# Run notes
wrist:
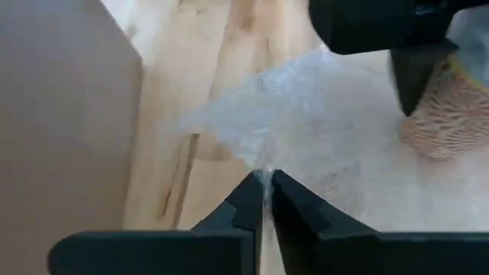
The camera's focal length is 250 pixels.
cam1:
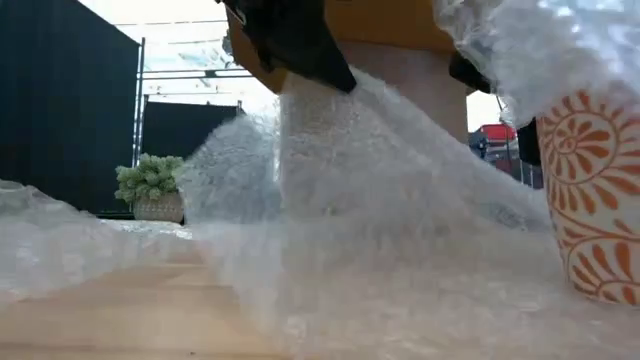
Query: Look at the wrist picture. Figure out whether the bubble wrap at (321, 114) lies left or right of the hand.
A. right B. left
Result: A
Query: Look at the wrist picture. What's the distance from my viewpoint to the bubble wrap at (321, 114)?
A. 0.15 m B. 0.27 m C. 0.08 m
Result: B
